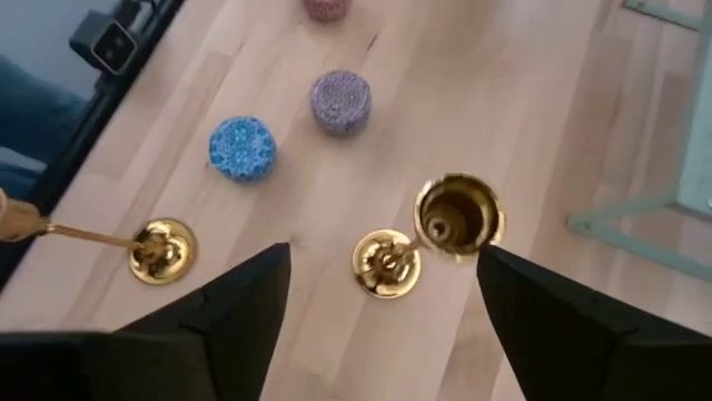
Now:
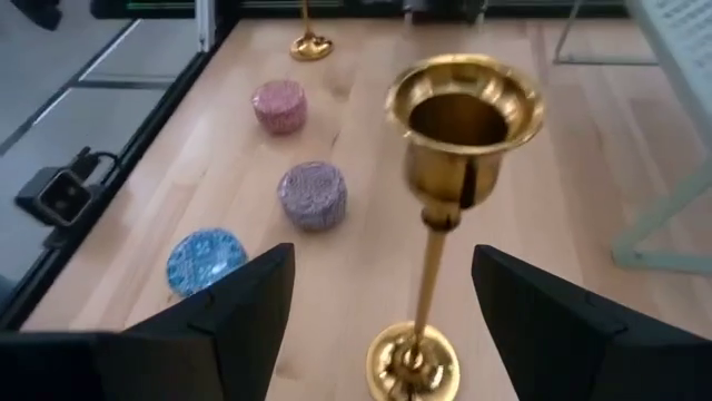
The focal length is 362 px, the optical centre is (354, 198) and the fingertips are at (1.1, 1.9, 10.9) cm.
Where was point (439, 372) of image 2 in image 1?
[406, 270]
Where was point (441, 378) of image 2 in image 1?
[406, 274]
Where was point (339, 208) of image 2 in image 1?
[361, 124]
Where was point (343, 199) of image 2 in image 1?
[366, 117]
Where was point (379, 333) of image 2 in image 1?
[371, 232]
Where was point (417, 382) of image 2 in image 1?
[387, 276]
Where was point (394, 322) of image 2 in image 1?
[383, 227]
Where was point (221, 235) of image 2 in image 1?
[257, 126]
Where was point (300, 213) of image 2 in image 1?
[327, 121]
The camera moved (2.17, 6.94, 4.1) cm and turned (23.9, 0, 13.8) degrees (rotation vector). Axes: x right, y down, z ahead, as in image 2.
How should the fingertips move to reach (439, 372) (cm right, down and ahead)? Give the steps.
Match in image 1: (406, 270)
Lens distortion: small
With the camera's turn undone = (406, 270) rotated by (-23.9, 0, -13.8) degrees = (455, 432)
Shift in y = 432 − 372 = 60 px
Pixels from centre = 432 − 198 = 234 px
Depth = (focal length × move down − pixels from centre × move ahead) / shift = (362 × 6.94 − 234 × 4.1) / 60 = (2512.28 − 959.4) / 60 = 1552.88 / 60 = 25.9 cm
Right of the camera ≈ 6.2 cm
Down from the camera ≈ 12.6 cm
From the fingertips = (right, down, depth) − fingertips = (6.2, 12.6, 25.9) − (1.1, 1.9, 10.9) = (5.1, 10.7, 15.0) cm
Between the fingers? no
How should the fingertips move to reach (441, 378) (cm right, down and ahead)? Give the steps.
Match in image 1: (406, 274)
Lens distortion: small
With the camera's turn undone = (406, 274) rotated by (-23.9, 0, -13.8) degrees = (457, 437)
Shift in y = 437 − 378 = 59 px
Pixels from centre = 437 − 198 = 239 px
Depth = (focal length × move down − pixels from centre × move ahead) / shift = (362 × 6.94 − 239 × 4.1) / 59 = (2512.28 − 979.9) / 59 = 1532.38 / 59 = 26.0 cm
Right of the camera = (x − centre x) × depth / focal length = (441 − 354) × 26.0 / 362 = 6.2 cm
Down from the camera = (y − centre y) × depth / focal length = (378 − 198) × 26.0 / 362 = 12.9 cm
From the fingertips = (right, down, depth) − fingertips = (6.2, 12.9, 26.0) − (1.1, 1.9, 10.9) = (5.1, 11.0, 15.1) cm
Between the fingers? no
